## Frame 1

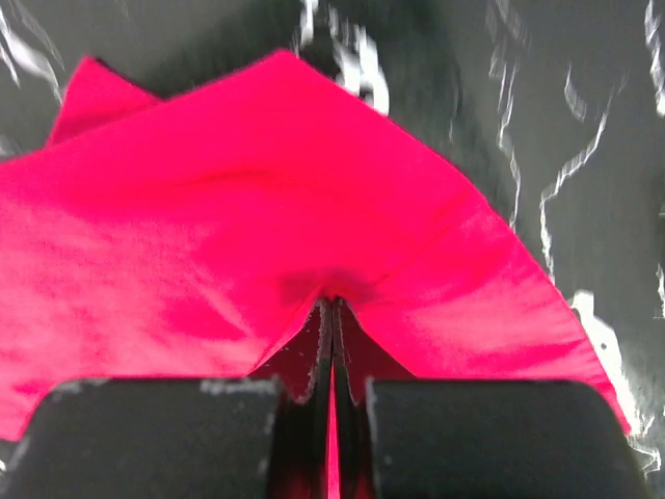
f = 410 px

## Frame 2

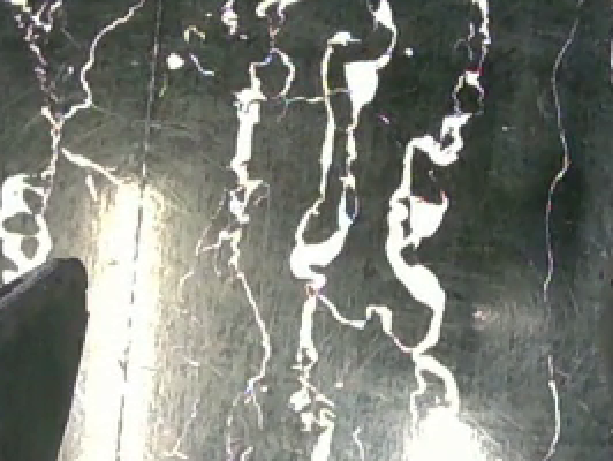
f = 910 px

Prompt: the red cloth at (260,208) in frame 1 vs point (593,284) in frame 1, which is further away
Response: point (593,284) in frame 1

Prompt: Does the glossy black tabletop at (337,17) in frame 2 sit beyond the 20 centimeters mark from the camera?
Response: yep

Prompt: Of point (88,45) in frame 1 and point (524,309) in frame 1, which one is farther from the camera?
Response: point (524,309) in frame 1

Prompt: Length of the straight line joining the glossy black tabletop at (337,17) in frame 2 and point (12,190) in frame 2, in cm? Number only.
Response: 15.9

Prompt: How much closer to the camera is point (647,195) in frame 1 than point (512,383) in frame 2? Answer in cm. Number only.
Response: 21.9

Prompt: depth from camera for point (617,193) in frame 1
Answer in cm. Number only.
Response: 14.9

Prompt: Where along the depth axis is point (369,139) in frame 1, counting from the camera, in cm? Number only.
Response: 13.1

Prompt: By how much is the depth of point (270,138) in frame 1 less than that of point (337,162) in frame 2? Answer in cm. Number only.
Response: 24.6

